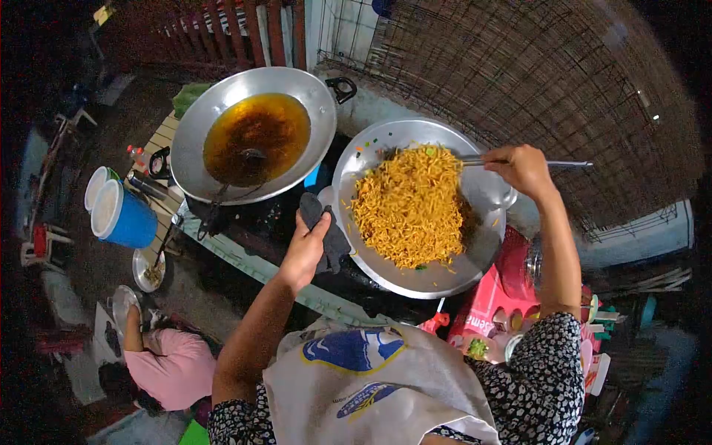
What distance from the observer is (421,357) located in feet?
0.717

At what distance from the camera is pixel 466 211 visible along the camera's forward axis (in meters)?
0.488

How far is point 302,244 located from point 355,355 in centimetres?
16.0

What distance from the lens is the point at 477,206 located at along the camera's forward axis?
485 mm

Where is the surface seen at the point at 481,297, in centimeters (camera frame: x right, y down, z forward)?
(36.0, 20.3, 61.5)

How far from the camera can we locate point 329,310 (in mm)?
553

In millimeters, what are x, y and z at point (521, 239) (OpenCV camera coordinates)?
(598, 31, 720)

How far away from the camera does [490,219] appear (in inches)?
18.30

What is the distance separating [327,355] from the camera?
23.6 cm

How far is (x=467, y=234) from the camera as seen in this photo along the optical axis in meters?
0.480

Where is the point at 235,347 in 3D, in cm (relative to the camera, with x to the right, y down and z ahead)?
(-19.0, 17.1, 26.5)

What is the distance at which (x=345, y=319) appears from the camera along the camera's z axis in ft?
1.835

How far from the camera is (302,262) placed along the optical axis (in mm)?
300
